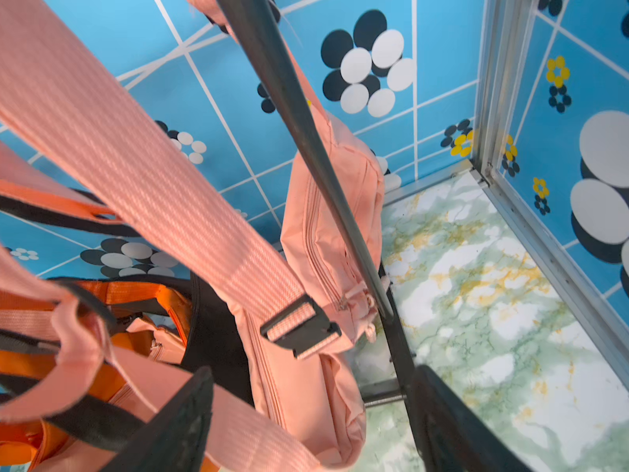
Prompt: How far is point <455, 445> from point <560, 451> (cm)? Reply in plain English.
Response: Best guess: 36.2 cm.

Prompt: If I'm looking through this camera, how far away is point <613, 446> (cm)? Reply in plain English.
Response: Point <613, 446> sits about 28.2 cm away.

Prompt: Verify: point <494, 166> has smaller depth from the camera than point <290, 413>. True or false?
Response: false

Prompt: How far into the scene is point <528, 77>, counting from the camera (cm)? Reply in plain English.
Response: Depth: 35.4 cm.

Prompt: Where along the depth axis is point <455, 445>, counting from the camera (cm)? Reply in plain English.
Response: The camera is 6.6 cm from point <455, 445>.

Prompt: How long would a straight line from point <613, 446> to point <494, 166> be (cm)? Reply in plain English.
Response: That's roughly 37.4 cm.

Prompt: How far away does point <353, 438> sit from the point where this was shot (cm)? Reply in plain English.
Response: I'd estimate 29.8 cm.

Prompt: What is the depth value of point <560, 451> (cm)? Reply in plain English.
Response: That's 29.3 cm.

